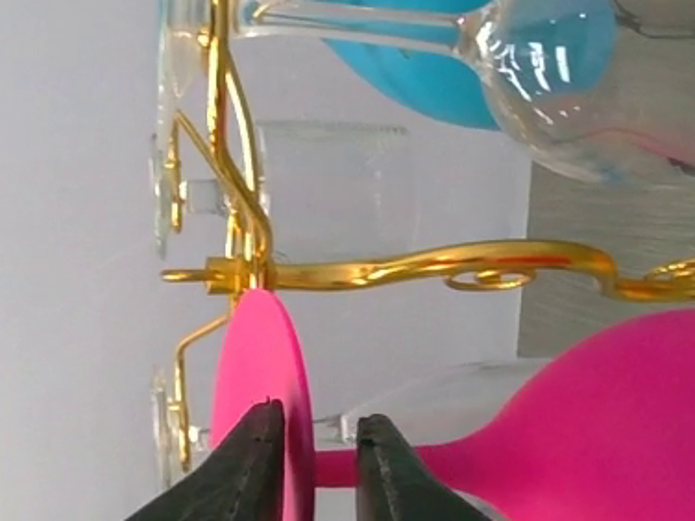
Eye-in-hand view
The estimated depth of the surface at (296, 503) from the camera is 134mm.
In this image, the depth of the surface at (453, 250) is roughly 265mm.
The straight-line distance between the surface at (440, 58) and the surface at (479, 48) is 76mm.
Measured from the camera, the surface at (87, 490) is 739mm away.
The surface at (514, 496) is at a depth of 176mm.
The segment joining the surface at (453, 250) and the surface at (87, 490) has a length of 595mm.
